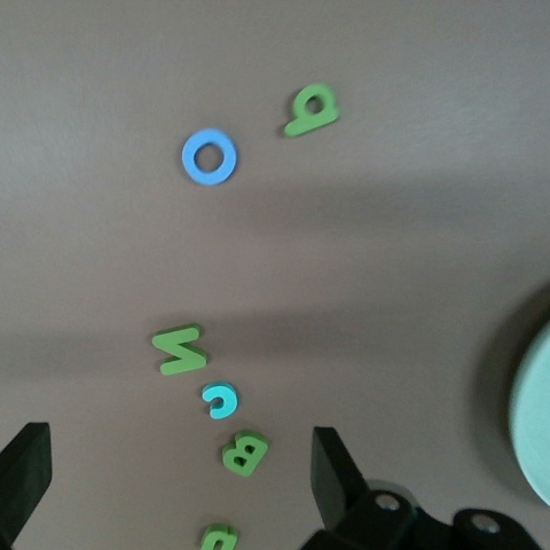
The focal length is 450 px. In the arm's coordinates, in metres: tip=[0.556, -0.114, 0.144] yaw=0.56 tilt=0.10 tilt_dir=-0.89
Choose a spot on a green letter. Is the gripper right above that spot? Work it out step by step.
Green letter: pixel (243, 455)
Where the gripper would land: (192, 330)
Gap right in the picture ≈ 0.035 m
Gap up in the picture ≈ -0.096 m
Picture right, in the arm's axes = (cos(yaw), sin(yaw)) = (cos(0.56), sin(0.56)) = (0.847, 0.531)
Picture up, in the arm's axes = (-sin(yaw), cos(yaw)) = (-0.531, 0.847)
Move = gap right × picture right + gap up × picture up = 0.035 × (0.847, 0.531) + (-0.096) × (-0.531, 0.847) = (0.081, -0.063) m
Target = tip + move = (0.556, -0.114) + (0.081, -0.063) = (0.637, -0.177) m
Length of the move = √(0.081² + (-0.063)²) = 0.103 m
Lined up (within 0.02 m)? 0.103 ≥ 0.02, so no
